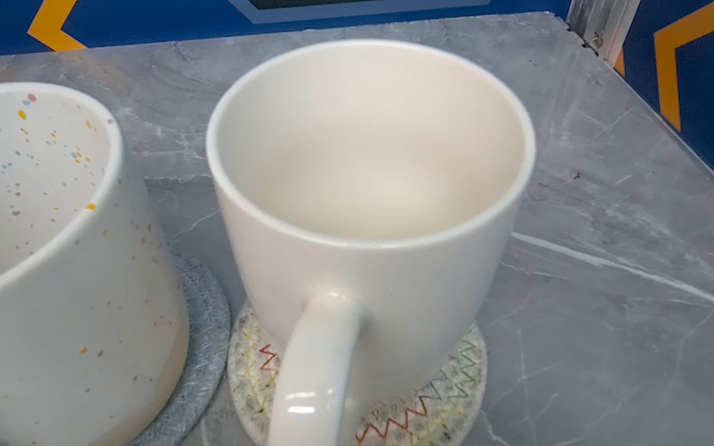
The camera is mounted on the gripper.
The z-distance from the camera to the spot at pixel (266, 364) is one hundred ninety millimetres.
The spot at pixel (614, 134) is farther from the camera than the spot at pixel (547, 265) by seventy-two millimetres.
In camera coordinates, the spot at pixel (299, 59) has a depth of one hundred forty-six millimetres.
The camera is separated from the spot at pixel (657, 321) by two hundred thirteen millimetres.
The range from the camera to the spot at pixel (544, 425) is one hundred eighty millimetres.
